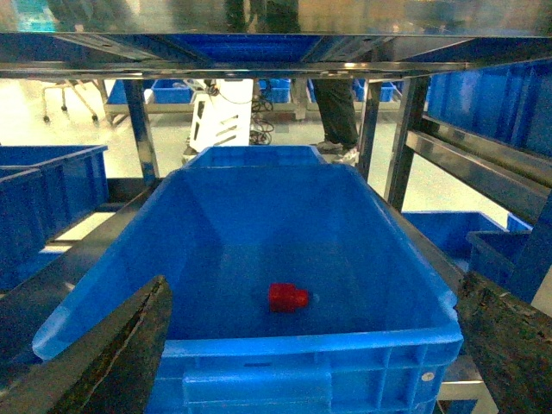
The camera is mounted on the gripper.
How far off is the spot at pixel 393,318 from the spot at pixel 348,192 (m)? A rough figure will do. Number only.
0.28
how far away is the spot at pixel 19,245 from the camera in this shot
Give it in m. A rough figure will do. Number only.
0.68
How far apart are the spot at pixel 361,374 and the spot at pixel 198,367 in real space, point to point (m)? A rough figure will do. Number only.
0.12
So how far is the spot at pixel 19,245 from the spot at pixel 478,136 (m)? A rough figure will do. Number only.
0.96
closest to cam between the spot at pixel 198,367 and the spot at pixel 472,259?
spot at pixel 198,367
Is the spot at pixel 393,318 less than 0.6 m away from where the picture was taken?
yes
